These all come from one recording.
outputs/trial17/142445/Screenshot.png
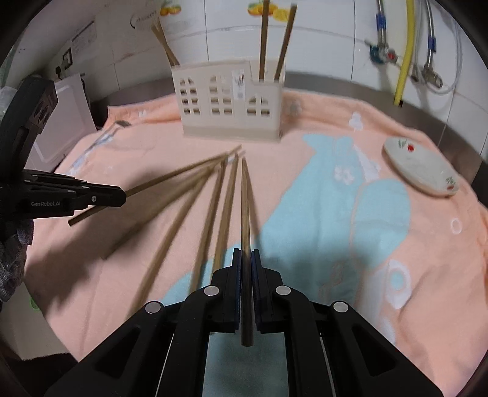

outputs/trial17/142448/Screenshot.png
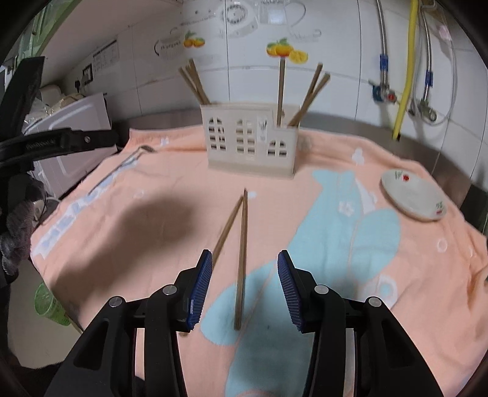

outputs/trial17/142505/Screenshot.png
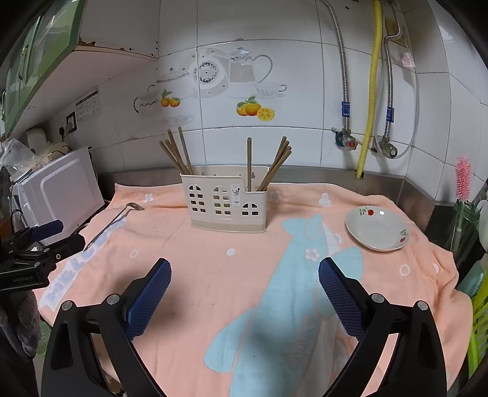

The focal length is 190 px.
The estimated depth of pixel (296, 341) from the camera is 21.4 cm.
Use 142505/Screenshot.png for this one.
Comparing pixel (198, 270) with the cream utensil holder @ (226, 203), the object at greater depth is the cream utensil holder @ (226, 203).
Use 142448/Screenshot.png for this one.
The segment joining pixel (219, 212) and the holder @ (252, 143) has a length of 14.7 cm.
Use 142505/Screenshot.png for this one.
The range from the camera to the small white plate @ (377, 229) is 39.9 cm.
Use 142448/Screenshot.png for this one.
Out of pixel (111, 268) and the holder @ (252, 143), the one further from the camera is the holder @ (252, 143).
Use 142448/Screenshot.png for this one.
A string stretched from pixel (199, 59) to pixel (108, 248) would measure 49.2 cm.
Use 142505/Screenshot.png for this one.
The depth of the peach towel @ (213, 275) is 33.6 cm.
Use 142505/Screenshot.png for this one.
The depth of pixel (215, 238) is 43.0 cm.
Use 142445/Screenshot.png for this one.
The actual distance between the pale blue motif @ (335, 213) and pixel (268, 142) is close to 17.7 cm.
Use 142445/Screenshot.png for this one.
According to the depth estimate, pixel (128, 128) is 39.4 cm from the camera.
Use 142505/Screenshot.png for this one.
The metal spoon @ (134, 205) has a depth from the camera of 51.9 cm.
